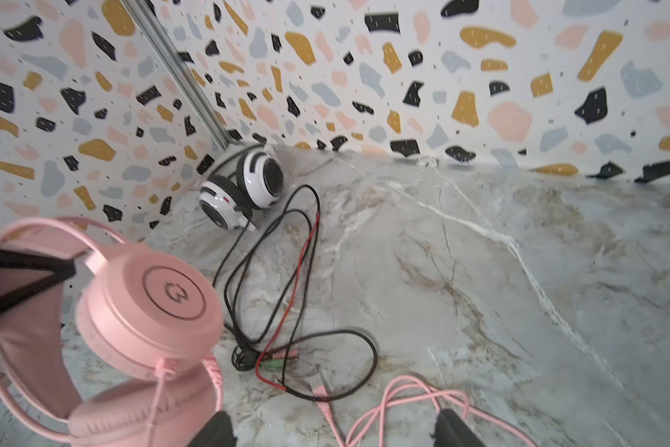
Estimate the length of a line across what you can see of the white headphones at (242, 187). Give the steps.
True size: about 15.0 cm
Edge pixels: (214, 222), (270, 155)
Apparent size = sqrt((270 - 214)^2 + (222 - 155)^2) = 87 px
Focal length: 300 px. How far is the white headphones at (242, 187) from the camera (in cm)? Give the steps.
Depth = focal length * true size / apparent size = 300 * 15.0 / 87 = 51.7 cm
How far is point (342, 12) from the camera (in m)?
0.44
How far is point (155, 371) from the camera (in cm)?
21.3
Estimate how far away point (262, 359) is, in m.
0.40
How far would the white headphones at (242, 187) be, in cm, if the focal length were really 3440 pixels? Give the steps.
Depth = focal length * true size / apparent size = 3440 * 15.0 / 87 = 593.1 cm
